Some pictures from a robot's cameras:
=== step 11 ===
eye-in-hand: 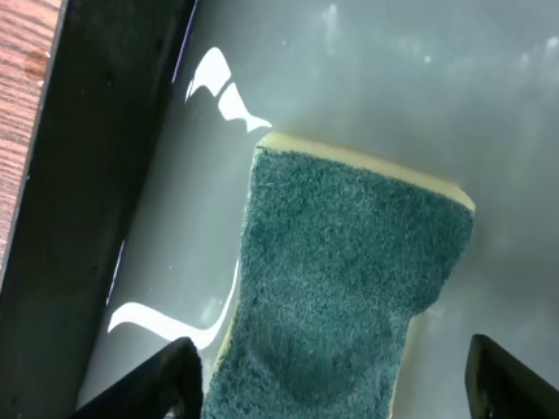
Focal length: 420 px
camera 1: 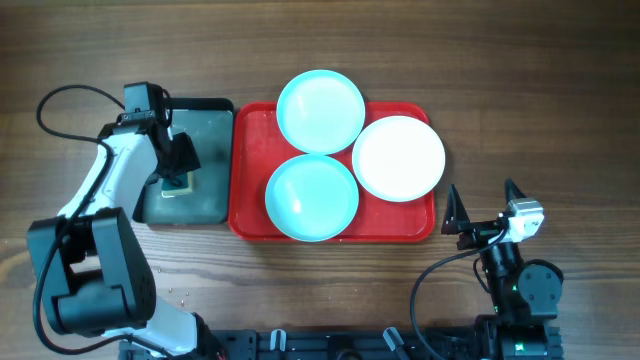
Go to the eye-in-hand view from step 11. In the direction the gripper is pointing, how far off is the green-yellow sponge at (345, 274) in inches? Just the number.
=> 0.5
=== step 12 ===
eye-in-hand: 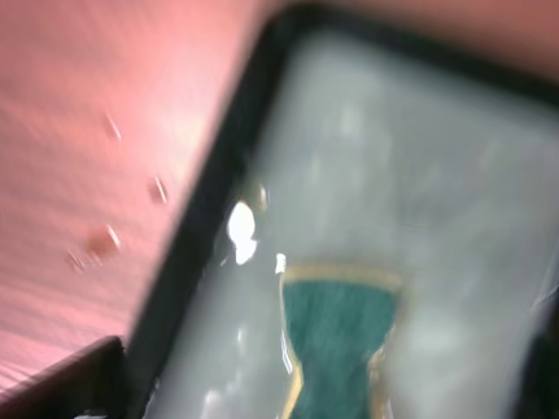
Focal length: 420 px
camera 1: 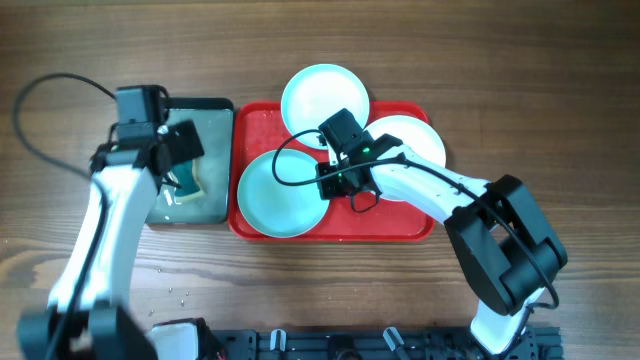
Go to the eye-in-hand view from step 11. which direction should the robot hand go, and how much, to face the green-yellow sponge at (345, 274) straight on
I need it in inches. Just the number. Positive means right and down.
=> (+0.1, -0.6)
